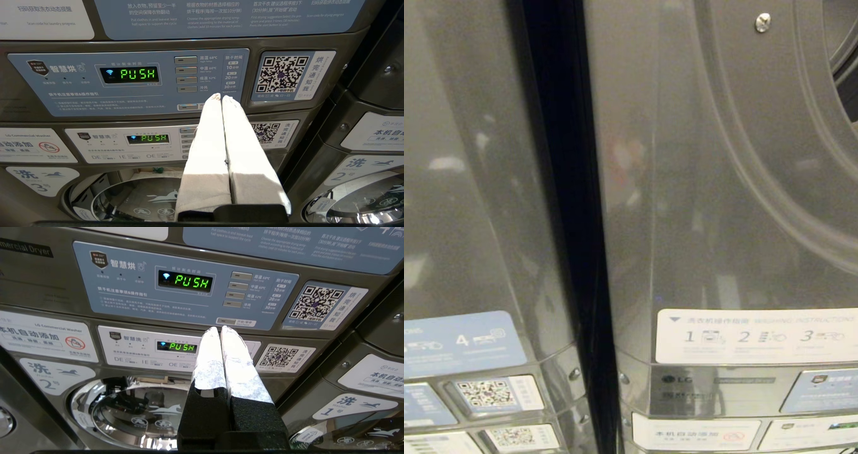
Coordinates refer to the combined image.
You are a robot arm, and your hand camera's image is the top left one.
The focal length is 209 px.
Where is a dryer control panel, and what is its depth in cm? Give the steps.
Location: (126, 79)
Opposite edges: (29, 85), (243, 80)
Span in the image = sqrt((243 - 29)**2 + (85 - 80)**2) = 214 px
True span ~ 27.9 cm
Depth = focal length * true span / span in the image = 209 * 27.9 / 214 = 27.2 cm
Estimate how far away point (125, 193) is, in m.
0.566
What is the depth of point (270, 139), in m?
0.407
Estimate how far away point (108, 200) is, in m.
0.598
